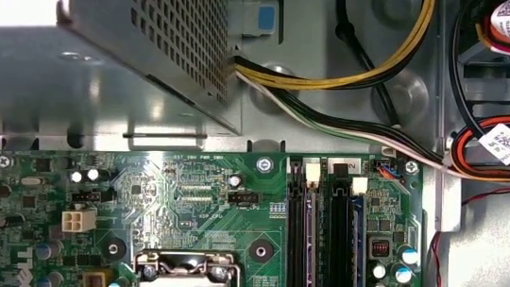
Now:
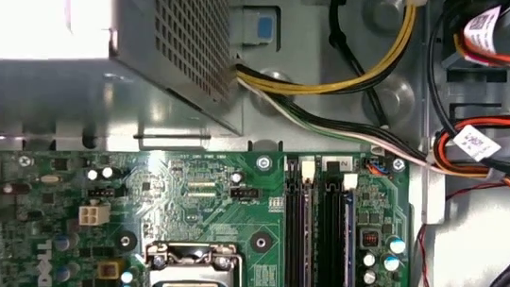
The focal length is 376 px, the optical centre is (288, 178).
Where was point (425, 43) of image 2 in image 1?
[440, 36]
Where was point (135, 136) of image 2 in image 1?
[125, 135]
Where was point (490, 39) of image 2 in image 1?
out of view
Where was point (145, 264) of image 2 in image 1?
[135, 275]
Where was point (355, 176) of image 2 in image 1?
[365, 179]
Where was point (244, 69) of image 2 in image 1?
[243, 61]
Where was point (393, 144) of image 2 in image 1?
[406, 145]
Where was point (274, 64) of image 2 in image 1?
[276, 58]
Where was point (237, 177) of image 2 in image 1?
[235, 180]
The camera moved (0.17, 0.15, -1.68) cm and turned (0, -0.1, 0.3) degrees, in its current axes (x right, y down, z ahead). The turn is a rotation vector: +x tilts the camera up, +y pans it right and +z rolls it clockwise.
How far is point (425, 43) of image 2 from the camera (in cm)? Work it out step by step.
Same point in image 1: (440, 36)
Lens distortion: small
Corrected for the turn = (440, 36) rotated by (0, 0.1, -0.3) degrees = (440, 35)
Disparity in x = 440 - 425 = 15 px
Pixels from centre = 440 - 288 = 152 px
Depth = (focal length * move right - pixels from centre * move ahead) / disparity = (376 * 0.17 - 152 * (-1.68)) / 15 = (63.92 - (-255.36)) / 15 = 319.28 / 15 = 21.3 cm
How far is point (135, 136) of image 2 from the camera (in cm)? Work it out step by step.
Same point in image 1: (125, 135)
Lens distortion: small
Corrected for the turn = (125, 135) rotated by (0, 0.1, -0.3) degrees = (126, 136)
Disparity in x = 126 - 135 = -9 px, too small to triangulate
Estimated depth ~ 20.9 cm
